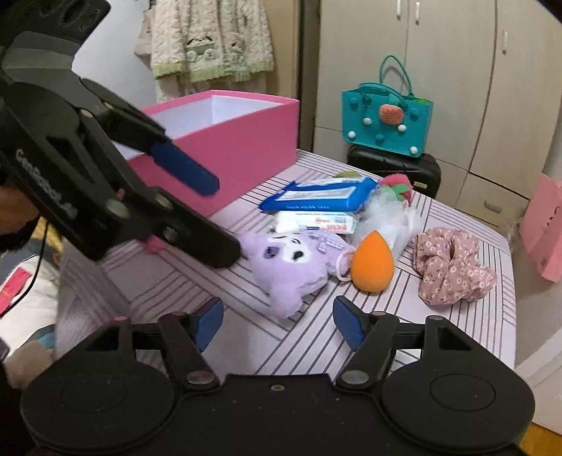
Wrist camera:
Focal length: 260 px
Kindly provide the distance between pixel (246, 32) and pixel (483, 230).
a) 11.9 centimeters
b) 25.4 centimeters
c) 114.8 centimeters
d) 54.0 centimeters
c)
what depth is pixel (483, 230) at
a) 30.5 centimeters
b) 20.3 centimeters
a)
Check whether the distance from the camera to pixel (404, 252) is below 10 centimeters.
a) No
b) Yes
a)
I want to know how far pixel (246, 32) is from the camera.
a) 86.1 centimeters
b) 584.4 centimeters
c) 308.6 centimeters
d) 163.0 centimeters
a)
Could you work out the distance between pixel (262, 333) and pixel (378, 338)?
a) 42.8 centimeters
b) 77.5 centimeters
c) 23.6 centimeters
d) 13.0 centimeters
d)
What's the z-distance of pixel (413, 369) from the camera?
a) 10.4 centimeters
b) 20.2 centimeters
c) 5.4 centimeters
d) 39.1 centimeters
c)
